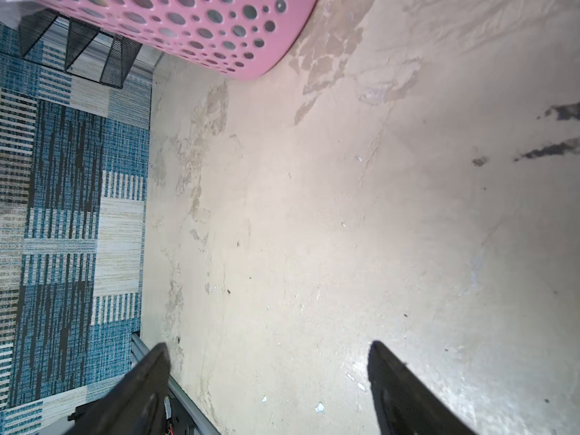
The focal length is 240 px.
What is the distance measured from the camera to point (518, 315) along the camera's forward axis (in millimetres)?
141

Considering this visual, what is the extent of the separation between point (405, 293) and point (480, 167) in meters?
0.086

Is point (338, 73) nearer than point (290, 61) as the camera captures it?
Yes

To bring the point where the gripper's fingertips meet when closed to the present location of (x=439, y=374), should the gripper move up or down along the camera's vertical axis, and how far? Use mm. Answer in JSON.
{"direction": "down", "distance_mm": 42}

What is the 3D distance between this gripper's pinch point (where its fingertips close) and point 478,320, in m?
0.130

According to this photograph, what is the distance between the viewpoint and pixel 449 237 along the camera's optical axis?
6.41 inches

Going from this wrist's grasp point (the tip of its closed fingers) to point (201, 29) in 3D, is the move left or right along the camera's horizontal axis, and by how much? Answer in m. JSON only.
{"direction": "left", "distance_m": 0.072}

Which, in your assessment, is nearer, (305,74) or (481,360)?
(481,360)

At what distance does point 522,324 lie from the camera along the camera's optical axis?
0.139 metres

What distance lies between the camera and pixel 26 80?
20.52 inches

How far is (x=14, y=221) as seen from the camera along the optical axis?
0.502 meters

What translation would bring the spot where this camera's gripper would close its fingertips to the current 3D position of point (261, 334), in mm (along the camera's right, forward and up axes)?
(-24, 186, -76)

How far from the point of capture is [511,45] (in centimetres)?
14.8

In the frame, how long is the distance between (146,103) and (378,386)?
872mm

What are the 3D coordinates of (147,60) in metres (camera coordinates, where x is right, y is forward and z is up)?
(-0.413, 0.666, 0.424)

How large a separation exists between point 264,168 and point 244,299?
0.509ft

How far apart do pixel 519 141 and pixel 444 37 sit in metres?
0.081

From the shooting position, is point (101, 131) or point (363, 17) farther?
point (101, 131)

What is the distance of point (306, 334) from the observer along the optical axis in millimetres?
235

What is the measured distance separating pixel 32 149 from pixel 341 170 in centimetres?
73.8

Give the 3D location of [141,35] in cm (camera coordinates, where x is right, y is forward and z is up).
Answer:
(-13.8, 21.3, 15.8)

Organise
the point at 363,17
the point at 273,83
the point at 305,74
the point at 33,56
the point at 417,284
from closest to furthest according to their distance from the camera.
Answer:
the point at 417,284
the point at 363,17
the point at 305,74
the point at 273,83
the point at 33,56

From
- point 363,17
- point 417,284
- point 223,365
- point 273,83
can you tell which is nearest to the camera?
point 417,284

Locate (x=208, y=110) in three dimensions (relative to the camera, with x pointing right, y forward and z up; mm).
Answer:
(-142, 406, 172)

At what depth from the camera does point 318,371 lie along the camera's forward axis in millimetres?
224

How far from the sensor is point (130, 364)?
661 mm

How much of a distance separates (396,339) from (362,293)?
0.116 feet
